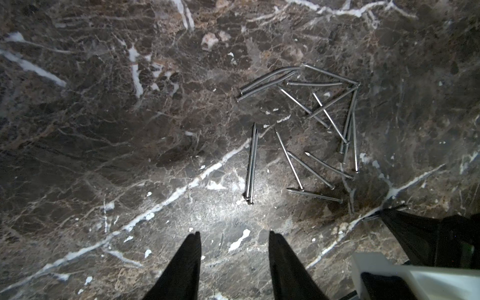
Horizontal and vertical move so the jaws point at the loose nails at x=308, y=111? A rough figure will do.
Right 0.08 meters, up 0.04 meters
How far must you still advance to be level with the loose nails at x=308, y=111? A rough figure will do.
0.12 meters
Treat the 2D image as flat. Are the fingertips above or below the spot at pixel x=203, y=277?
Above
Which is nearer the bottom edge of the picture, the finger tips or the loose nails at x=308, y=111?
The finger tips
